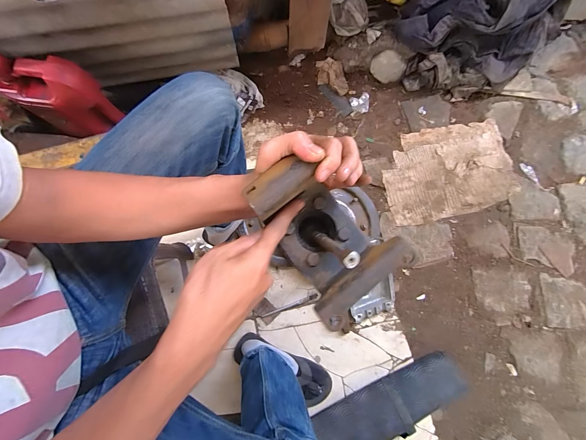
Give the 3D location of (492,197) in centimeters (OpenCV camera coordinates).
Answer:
(62.0, -7.0, 84.4)

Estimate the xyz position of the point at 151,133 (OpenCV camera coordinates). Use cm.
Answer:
(-17.8, -10.8, 34.1)

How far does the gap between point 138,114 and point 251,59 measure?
0.781 meters

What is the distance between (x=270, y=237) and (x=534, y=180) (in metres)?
1.001

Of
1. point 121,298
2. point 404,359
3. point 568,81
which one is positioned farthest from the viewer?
point 568,81

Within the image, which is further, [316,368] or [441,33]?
[441,33]

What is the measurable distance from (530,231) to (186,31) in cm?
111.1

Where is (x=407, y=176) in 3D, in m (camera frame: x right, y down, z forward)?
(0.362, -0.137, 0.856)

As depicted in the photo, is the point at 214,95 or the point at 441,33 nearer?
the point at 214,95

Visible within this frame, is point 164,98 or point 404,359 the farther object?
point 404,359

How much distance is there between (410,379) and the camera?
0.676m

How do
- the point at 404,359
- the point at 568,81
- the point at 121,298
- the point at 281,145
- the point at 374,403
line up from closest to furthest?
1. the point at 281,145
2. the point at 121,298
3. the point at 374,403
4. the point at 404,359
5. the point at 568,81

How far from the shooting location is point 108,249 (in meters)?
0.376

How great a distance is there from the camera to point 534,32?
81.2cm

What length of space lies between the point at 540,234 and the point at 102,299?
3.637ft

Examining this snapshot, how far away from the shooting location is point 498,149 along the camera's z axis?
0.882m

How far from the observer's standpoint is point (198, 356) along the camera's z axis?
0.701 ft

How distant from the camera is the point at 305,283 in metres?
0.787

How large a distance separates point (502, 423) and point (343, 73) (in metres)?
1.099

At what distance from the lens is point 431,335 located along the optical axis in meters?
0.764

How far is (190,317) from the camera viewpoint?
8.52 inches

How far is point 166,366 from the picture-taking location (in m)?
0.203

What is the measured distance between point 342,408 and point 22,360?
66.4 cm
